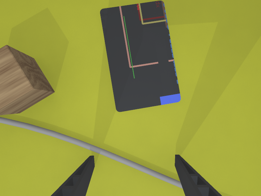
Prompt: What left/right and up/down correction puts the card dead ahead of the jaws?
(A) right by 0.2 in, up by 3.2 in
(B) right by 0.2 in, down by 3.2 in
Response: A

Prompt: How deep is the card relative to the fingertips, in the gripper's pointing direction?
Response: 0.9 in

